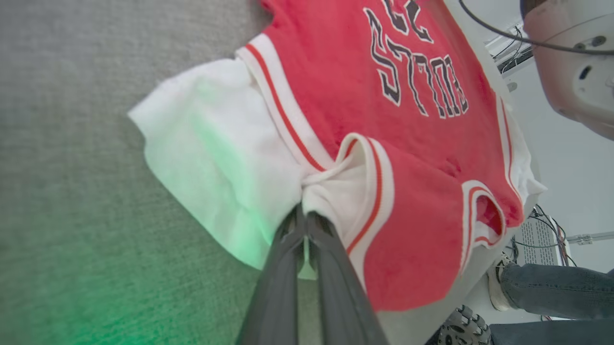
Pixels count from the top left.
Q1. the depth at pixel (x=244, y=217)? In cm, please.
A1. 8.9

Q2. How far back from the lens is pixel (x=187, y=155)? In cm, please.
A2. 8.6

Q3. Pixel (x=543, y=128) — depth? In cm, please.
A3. 108.2

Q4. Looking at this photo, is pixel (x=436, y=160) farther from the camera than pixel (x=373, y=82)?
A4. yes

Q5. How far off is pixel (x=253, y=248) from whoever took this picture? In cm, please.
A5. 8.9

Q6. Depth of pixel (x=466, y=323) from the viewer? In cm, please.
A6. 42.6

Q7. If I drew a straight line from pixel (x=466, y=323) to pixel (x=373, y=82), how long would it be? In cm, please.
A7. 50.8

